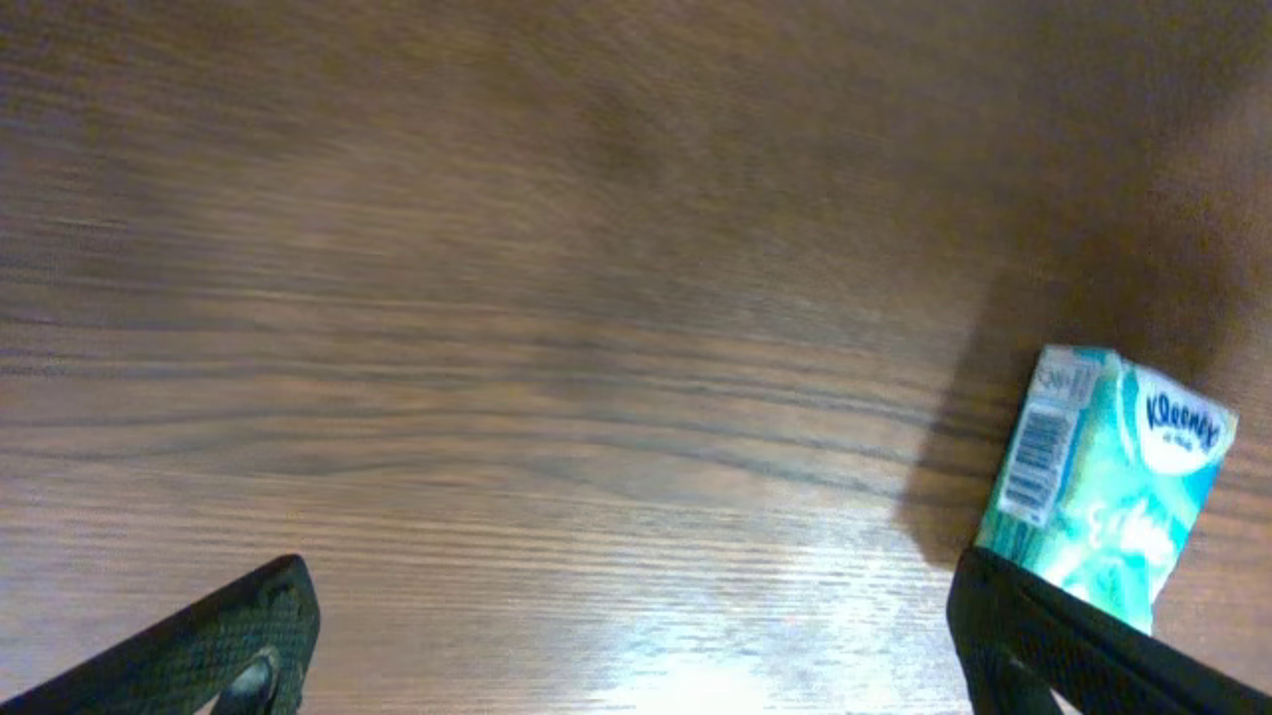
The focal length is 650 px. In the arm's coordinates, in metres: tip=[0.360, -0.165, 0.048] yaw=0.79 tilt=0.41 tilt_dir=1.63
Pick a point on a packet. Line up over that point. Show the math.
Packet: at (1123, 437)
Where the gripper would land: (565, 464)
Error right in the picture ≈ 0.139 m
Error up in the picture ≈ 0.003 m
Picture right, in the arm's axes = (cos(yaw), sin(yaw)) = (cos(0.79), sin(0.79)) = (0.704, 0.710)
Picture up, in the arm's axes = (-sin(yaw), cos(yaw)) = (-0.710, 0.704)
Move = error right × picture right + error up × picture up = 0.139 × (0.704, 0.710) + 0.003 × (-0.710, 0.704) = (0.096, 0.101) m
Goal = tip + move = (0.360, -0.165) + (0.096, 0.101) = (0.456, -0.064) m
Distance to move = √(0.096² + 0.101²) = 0.139 m
Lined up to begin with (within 0.02 m)? 0.139 ≥ 0.02, so no
